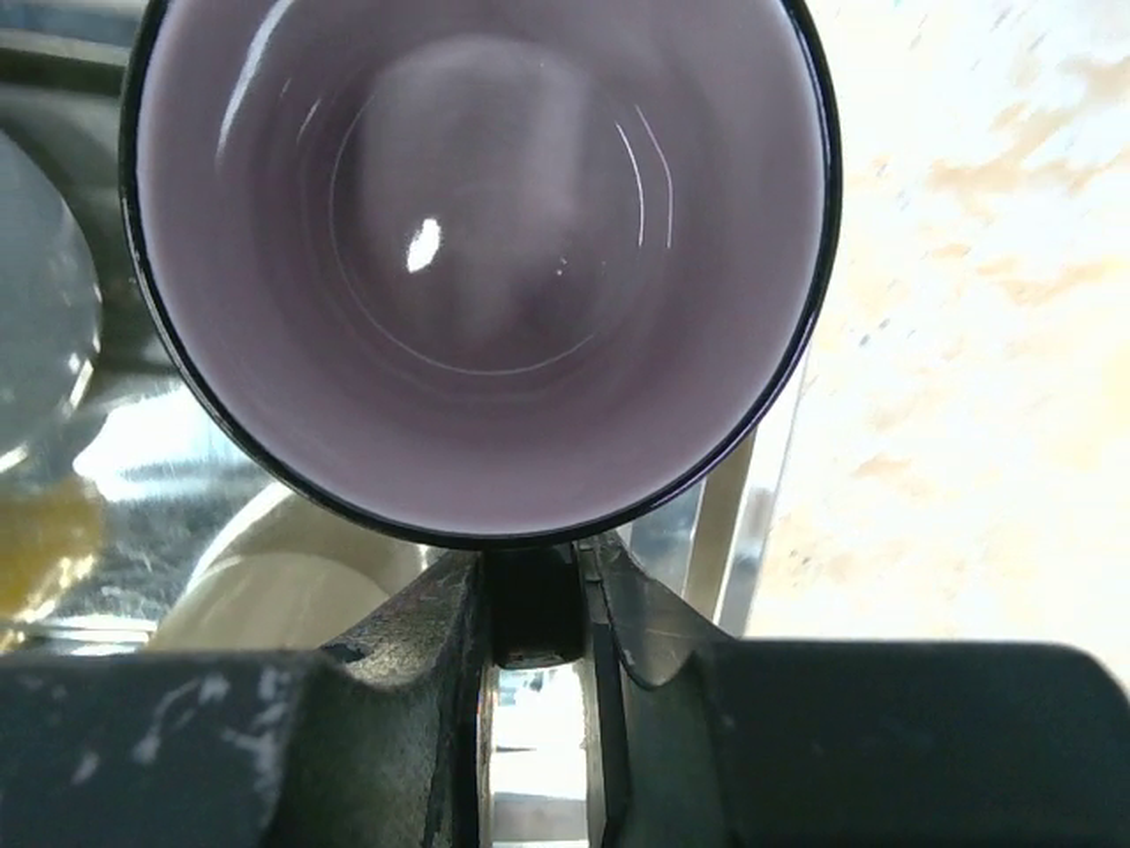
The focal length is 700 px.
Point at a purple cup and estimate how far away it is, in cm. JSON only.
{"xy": [484, 260], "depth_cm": 12.4}
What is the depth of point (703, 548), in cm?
22.6
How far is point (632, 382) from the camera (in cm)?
11.0
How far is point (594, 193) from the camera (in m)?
0.121
